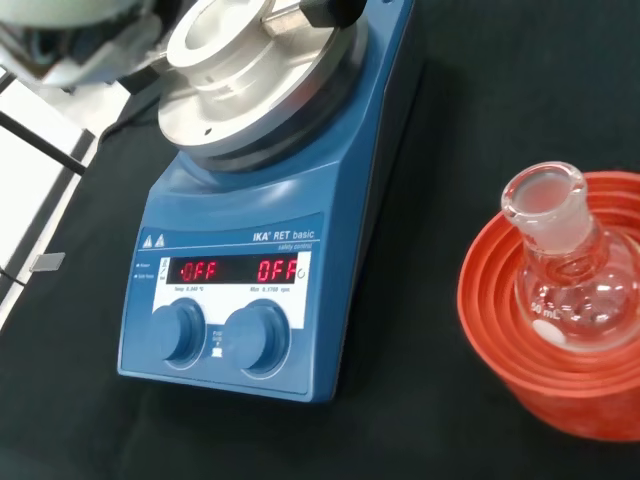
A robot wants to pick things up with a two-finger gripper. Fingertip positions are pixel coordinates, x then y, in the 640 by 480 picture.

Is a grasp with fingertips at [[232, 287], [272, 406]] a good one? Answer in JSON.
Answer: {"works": true}

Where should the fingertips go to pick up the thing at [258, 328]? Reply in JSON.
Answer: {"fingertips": [[245, 392], [267, 285]]}

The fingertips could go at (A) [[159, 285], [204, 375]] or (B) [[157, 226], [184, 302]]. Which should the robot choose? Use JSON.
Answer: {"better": "A", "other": "finger_hits_object"}

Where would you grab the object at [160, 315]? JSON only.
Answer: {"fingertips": [[165, 380], [185, 288]]}

